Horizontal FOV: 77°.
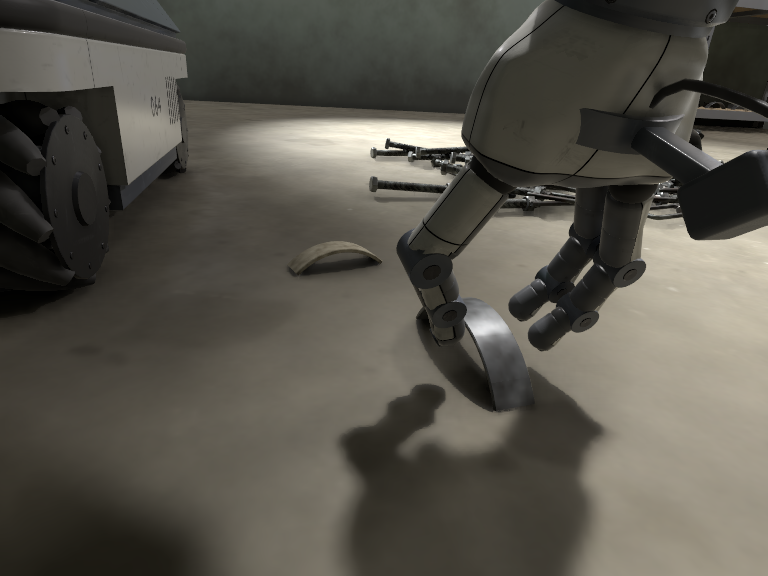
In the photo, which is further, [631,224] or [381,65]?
[381,65]

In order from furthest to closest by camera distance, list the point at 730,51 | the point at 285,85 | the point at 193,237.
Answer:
1. the point at 730,51
2. the point at 285,85
3. the point at 193,237

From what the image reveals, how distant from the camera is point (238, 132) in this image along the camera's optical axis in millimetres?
1234

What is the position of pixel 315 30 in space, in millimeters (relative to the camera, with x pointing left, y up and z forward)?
(308, 1159, 2189)

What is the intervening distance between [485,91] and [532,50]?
0.020 meters

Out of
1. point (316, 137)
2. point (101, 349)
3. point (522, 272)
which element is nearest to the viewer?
point (101, 349)

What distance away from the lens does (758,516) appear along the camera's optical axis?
19.6 centimetres

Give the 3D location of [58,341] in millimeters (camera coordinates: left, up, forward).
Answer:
(190, -31, 284)

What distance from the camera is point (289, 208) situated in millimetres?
587

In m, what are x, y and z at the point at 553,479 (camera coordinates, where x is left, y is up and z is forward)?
(-0.072, -0.082, 0.207)

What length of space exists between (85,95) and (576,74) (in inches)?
14.78

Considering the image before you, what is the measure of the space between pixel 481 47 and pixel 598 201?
96.26 inches

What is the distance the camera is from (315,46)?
2.215 m

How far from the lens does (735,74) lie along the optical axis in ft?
8.872

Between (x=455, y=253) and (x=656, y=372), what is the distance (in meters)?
0.171

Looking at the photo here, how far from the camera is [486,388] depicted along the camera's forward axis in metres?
0.266

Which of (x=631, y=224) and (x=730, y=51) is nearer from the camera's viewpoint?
(x=631, y=224)

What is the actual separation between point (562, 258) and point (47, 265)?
31.0 centimetres

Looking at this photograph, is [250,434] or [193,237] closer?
[250,434]

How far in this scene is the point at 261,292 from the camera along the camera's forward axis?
0.363m

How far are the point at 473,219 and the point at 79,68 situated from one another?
10.98 inches

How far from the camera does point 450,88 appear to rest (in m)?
2.414

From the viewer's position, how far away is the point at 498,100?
0.545ft
